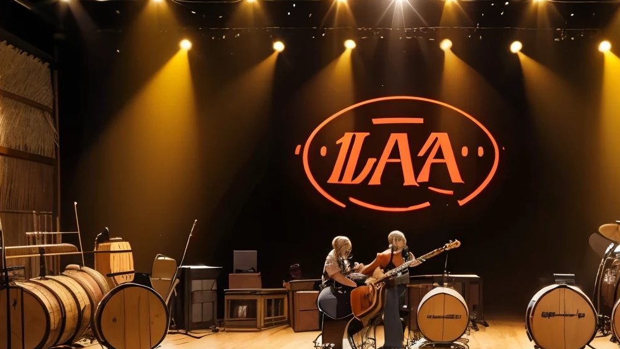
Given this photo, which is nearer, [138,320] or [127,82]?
[138,320]

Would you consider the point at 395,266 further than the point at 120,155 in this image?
No

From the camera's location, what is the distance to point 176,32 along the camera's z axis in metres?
10.1

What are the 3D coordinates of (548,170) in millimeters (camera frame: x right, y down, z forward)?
(3535, -63, 9655)

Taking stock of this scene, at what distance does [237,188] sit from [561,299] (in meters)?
5.11

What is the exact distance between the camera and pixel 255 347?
760 centimetres

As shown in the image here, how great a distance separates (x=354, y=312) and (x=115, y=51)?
579cm

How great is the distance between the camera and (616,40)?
9552 millimetres

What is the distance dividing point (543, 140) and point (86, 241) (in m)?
6.96

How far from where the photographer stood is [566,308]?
651cm

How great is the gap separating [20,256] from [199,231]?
270cm

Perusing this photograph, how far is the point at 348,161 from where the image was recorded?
991 centimetres

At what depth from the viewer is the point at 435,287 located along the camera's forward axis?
7.81 m

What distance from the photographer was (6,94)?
8981 mm

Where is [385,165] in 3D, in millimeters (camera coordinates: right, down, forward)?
(1130, -126, 9875)

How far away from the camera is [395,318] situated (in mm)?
6953

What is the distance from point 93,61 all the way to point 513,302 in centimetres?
721

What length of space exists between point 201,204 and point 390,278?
403cm

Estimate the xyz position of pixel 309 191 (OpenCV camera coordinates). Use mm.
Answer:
(-4, 263, 9924)

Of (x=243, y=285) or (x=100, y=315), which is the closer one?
(x=100, y=315)

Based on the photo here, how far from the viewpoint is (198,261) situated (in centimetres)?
984
